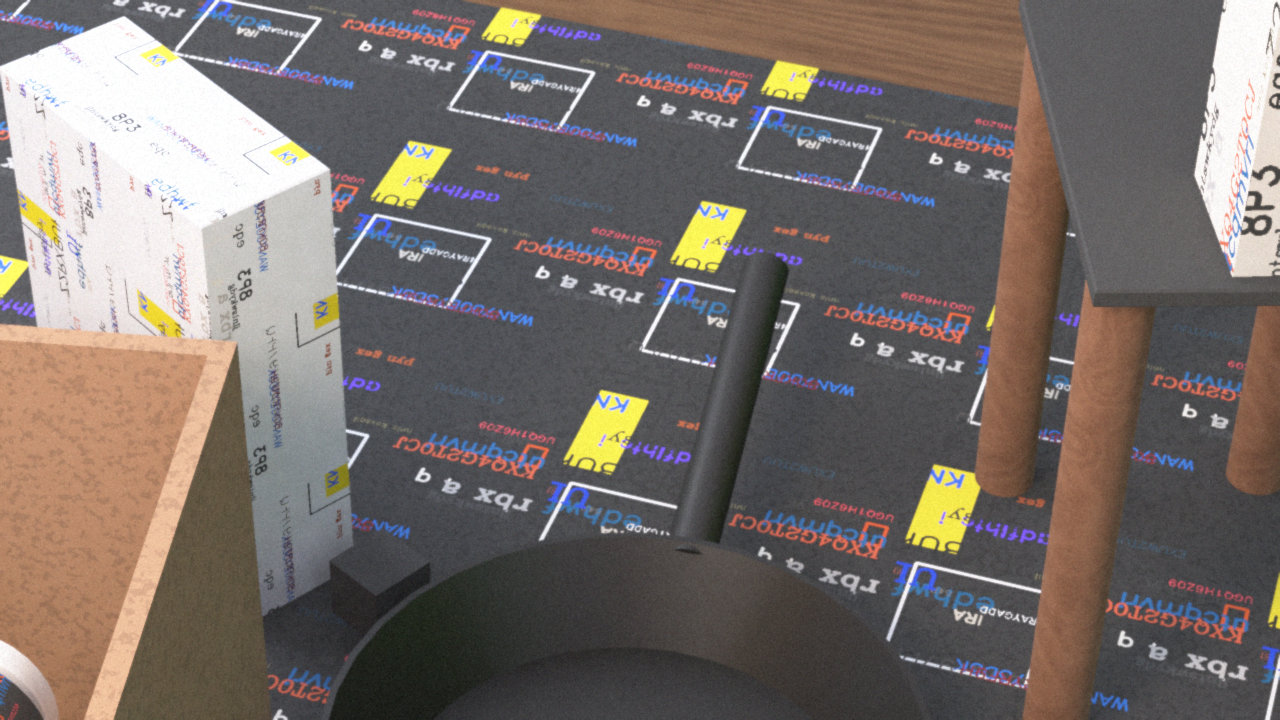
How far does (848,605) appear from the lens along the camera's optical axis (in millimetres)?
1177

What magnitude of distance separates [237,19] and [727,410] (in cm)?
48.2

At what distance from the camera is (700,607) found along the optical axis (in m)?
1.207

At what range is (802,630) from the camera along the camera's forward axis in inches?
46.81

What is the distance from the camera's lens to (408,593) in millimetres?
1214

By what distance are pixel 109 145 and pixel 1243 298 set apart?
0.441m

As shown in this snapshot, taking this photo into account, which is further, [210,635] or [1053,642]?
[1053,642]

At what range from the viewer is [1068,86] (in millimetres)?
1119

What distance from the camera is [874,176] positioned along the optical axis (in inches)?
58.70

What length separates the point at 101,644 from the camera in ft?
3.660

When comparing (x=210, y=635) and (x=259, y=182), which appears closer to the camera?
(x=210, y=635)

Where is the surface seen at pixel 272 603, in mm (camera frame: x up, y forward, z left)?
(-104, 1229, 157)

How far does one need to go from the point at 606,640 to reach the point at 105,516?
240 mm

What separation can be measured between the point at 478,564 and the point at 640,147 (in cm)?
37.7

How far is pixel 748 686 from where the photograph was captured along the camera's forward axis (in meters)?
1.197

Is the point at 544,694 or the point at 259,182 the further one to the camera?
the point at 544,694

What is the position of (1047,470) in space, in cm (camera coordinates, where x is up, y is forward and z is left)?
(-5.0, 131.3, -18.6)

